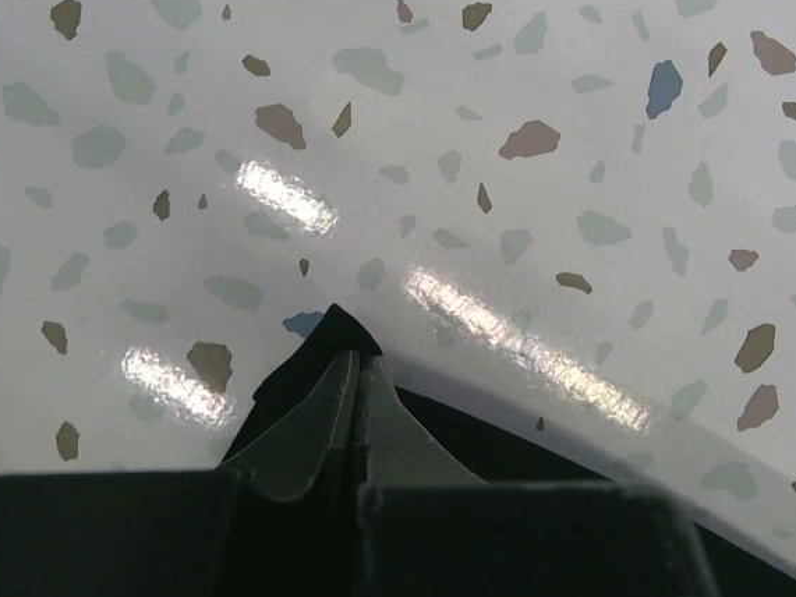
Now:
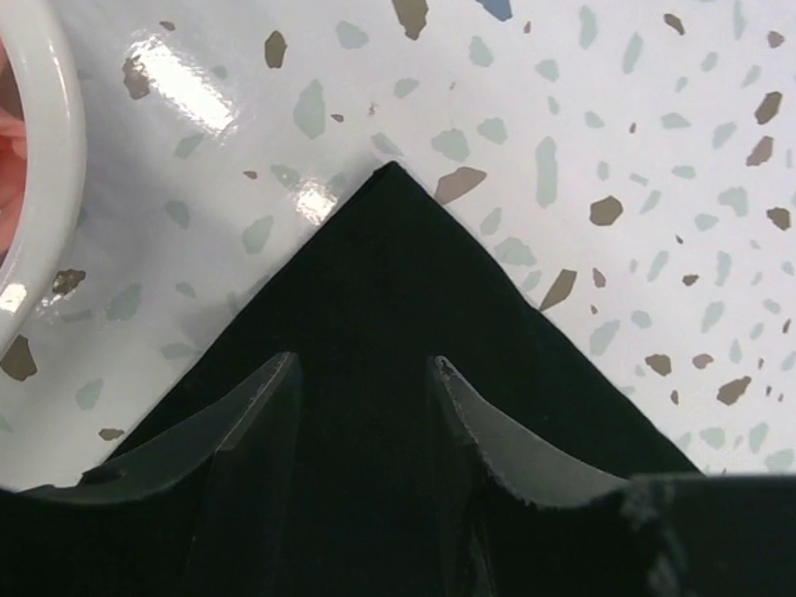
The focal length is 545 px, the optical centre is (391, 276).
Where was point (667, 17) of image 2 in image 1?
[558, 279]
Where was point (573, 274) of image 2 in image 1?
out of view
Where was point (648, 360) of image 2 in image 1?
out of view
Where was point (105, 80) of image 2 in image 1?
out of view
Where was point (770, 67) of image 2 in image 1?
[742, 298]
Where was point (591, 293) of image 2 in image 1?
out of view
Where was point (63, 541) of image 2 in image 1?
on the gripper
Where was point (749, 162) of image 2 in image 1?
[739, 429]
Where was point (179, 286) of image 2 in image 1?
out of view
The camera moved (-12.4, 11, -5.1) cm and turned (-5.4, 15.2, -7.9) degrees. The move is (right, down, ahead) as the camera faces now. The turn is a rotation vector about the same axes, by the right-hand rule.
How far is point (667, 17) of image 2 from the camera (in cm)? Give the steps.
Match in image 1: (558, 279)
Lens distortion: small
Corrected for the turn = (558, 279) rotated by (5.4, -15.2, 7.9) degrees = (411, 241)
Disparity in x = 411 − 667 = -256 px
Pixels from centre = 411 − 391 = 20 px
Depth = (focal length × move right − pixels from centre × move ahead) ÷ disparity = (545 × (-12.4) − 20 × (-5.1)) ÷ (-256) = (-6758 − (-102)) ÷ (-256) = -6656 ÷ (-256) = 26.0 cm
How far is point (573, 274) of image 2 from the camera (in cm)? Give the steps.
Match in image 1: out of view, so can't triangulate
Estimated depth ≈ 26.3 cm
